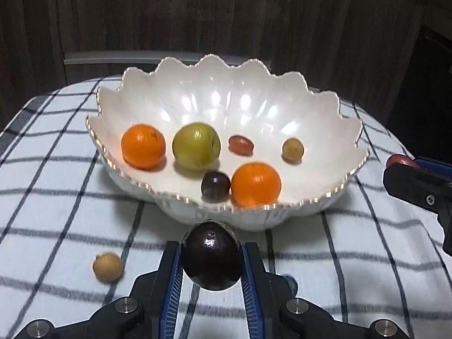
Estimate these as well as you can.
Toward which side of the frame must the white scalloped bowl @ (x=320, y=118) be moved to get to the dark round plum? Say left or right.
left
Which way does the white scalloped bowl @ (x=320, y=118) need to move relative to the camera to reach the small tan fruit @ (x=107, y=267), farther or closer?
closer
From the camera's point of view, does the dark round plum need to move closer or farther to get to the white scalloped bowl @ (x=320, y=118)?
farther
